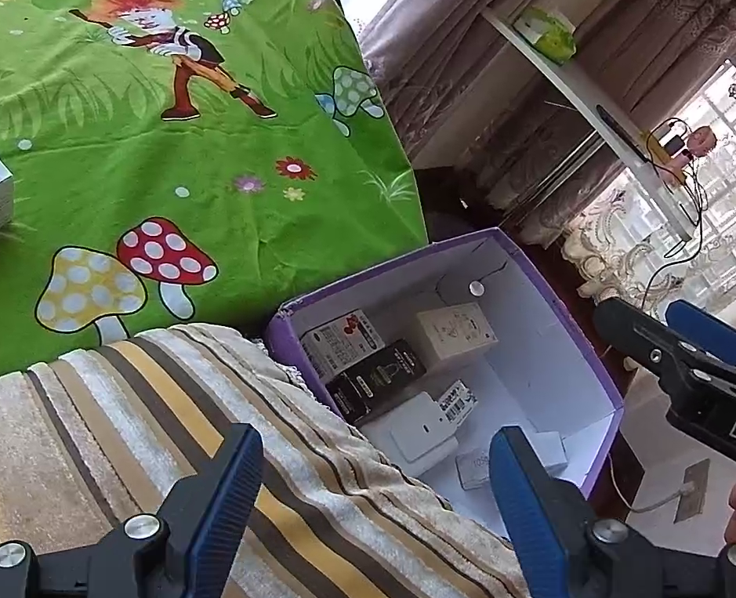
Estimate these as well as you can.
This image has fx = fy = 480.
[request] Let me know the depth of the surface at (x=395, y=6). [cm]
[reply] Maybe 93.8 cm.
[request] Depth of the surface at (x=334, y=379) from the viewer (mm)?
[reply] 383 mm.
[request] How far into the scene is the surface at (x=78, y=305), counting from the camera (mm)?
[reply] About 226 mm.
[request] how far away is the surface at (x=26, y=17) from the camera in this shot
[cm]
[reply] 31.8 cm, roughly.
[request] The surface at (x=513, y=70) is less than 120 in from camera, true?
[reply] Yes.
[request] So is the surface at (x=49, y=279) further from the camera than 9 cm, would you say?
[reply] Yes.
